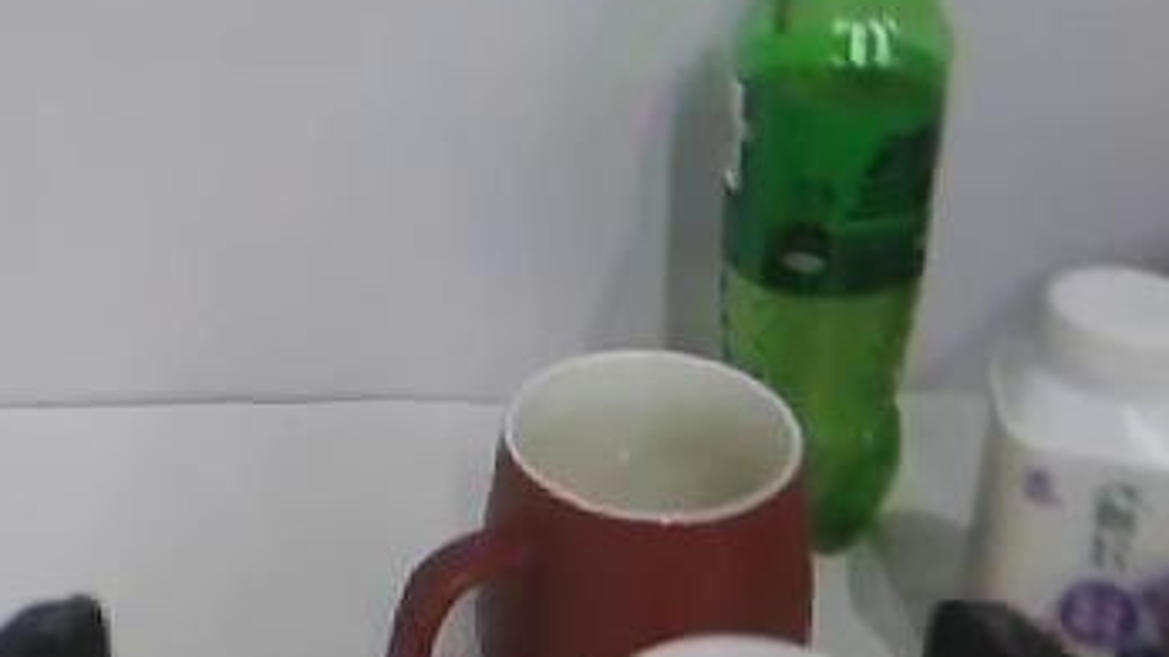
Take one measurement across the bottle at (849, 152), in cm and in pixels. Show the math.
Real size ~ 5.7 cm
Edge pixels: (735, 138), (936, 163)
Size in the image = sqrt((936 - 735)**2 + (163 - 138)**2) = 203 px
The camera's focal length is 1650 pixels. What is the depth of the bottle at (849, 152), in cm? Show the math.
Distance from the camera = focal length * real size / size in the image = 1650 * 5.7 / 203 = 46.3 cm
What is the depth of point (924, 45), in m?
0.461
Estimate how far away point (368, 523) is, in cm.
53.8
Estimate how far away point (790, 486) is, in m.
0.412
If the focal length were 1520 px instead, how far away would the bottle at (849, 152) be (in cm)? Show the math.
Distance from the camera = focal length * real size / size in the image = 1520 * 5.7 / 203 = 42.7 cm
